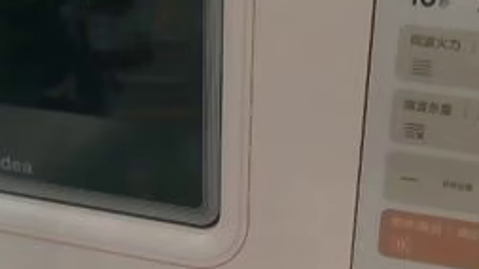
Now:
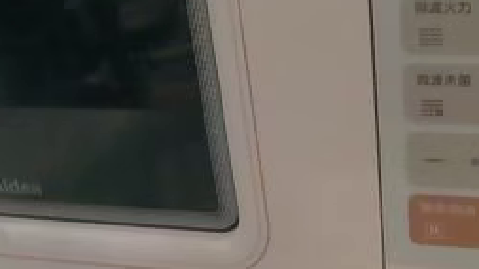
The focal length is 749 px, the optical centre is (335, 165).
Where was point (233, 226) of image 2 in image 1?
[214, 222]
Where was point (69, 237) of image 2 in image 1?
[52, 218]
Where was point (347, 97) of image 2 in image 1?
[339, 113]
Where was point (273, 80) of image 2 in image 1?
[274, 90]
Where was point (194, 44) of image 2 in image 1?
[205, 48]
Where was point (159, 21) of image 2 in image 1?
[176, 24]
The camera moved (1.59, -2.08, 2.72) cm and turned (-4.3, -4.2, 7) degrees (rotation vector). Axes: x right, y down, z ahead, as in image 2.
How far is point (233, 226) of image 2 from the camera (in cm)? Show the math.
In image 1: (214, 222)
Lens distortion: small
Corrected for the turn = (214, 222) rotated by (4.3, 4.2, -7) degrees = (274, 176)
Disparity in y = 176 - 226 = -50 px
Pixels from centre = 176 - 165 = 11 px
Depth = (focal length * move down - pixels from centre * move ahead) / disparity = (749 * (-2.08) - 11 * 2.72) / (-50) = (-1557.92 - 29.92) / (-50) = -1587.84 / (-50) = 31.8 cm
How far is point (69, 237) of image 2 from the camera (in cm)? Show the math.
In image 1: (52, 218)
Lens distortion: small
Corrected for the turn = (52, 218) rotated by (4.3, 4.2, -7) degrees = (119, 191)
Disparity in x = 119 - 69 = 50 px
Pixels from centre = 119 - 335 = -216 px
Depth = (focal length * move right - pixels from centre * move ahead) / disparity = (749 * 1.59 - (-216) * 2.72) / 50 = (1190.91 - (-587.52)) / 50 = 1778.43 / 50 = 35.6 cm
